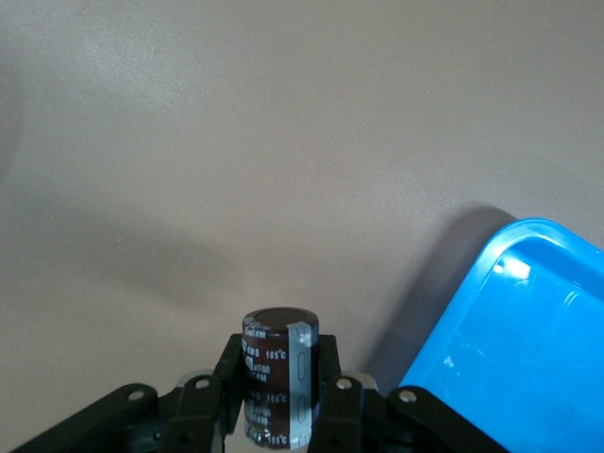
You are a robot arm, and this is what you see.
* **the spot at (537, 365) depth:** 27.8 cm
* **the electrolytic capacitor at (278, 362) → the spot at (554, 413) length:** 27.7 cm
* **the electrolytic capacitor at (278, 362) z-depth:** 13.2 cm
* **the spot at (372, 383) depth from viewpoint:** 13.0 cm
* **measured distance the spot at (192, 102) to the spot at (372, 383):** 18.6 cm
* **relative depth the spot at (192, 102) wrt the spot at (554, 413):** -6.6 cm
